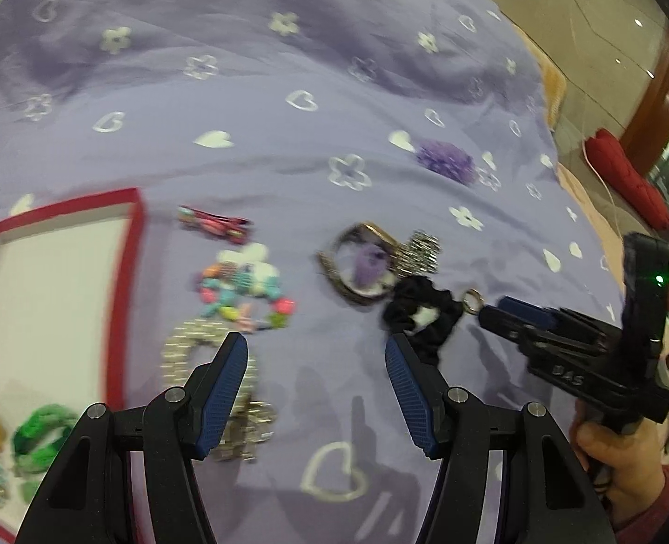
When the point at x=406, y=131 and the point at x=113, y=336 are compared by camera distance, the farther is the point at x=406, y=131.
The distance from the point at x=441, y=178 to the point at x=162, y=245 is 297 millimeters.
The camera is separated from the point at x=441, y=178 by 308 millimeters.
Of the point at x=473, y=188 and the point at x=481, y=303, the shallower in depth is the point at x=481, y=303.
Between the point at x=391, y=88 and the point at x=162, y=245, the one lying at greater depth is the point at x=391, y=88.
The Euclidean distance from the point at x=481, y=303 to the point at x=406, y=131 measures 267 millimeters.
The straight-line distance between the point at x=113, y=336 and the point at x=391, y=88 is 488 millimeters.
